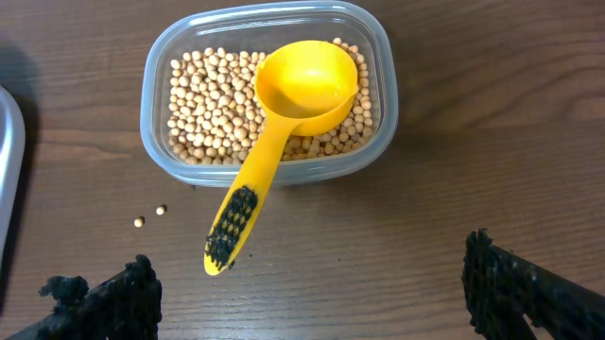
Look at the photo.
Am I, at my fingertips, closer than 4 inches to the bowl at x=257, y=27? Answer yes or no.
no
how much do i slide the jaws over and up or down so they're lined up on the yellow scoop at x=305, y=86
Needs 0.1 inches to the right and 1.3 inches up to point at the yellow scoop at x=305, y=86.
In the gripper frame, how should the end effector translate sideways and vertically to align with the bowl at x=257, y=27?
The alignment correction needed for the bowl at x=257, y=27 in the gripper's frame is 1.2 inches to the left and 2.8 inches up.
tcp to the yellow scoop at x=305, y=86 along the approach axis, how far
5.8 inches.
